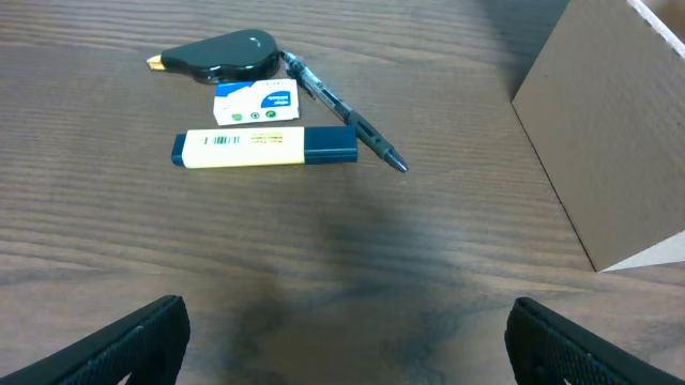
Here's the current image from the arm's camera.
Cropping away the half of the image without the black tape dispenser, which half would be kept, left or right?
Answer:
left
If an object sitting exactly at the photo's centre swapped places with the black tape dispenser, which way would the black tape dispenser move, right or left?
Answer:
right
